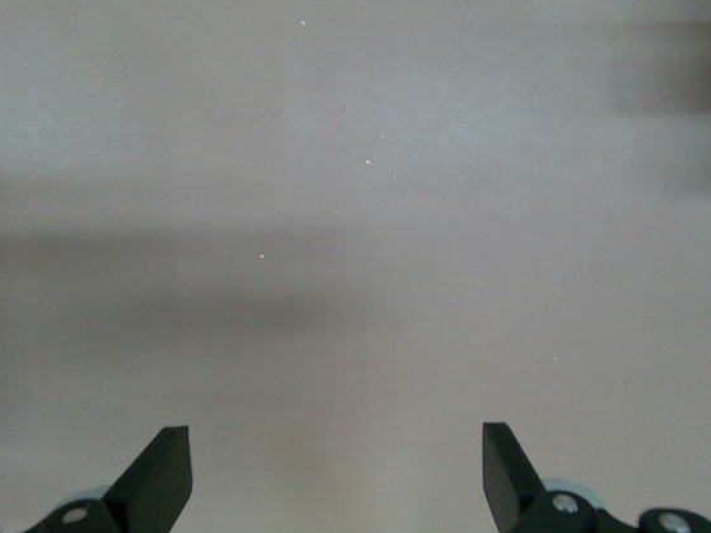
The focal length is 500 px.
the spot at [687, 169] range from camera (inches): 22.7
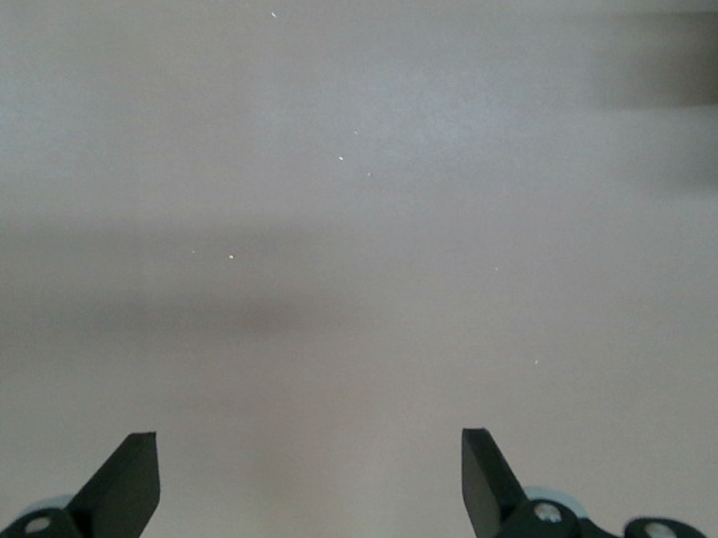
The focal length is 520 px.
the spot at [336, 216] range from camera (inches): 23.6
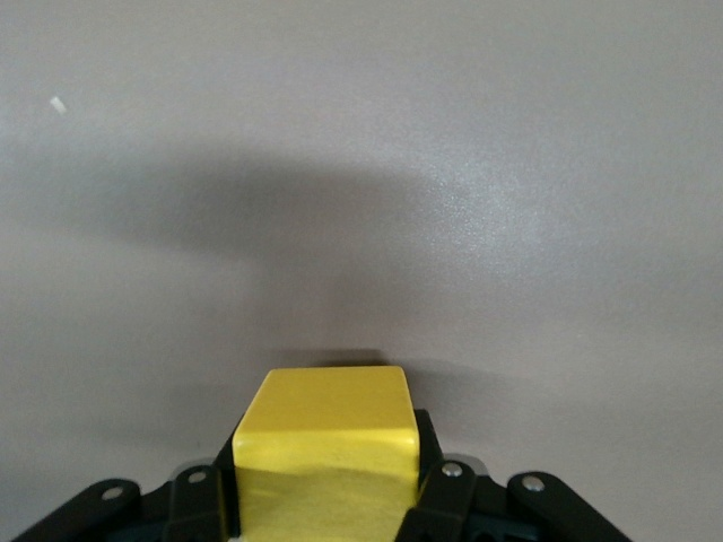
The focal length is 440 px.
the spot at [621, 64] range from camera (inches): 6.3
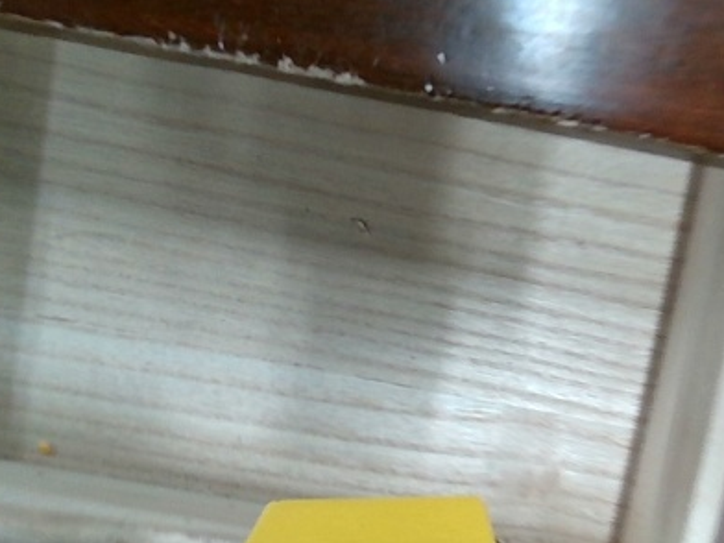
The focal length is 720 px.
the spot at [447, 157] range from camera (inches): 10.2
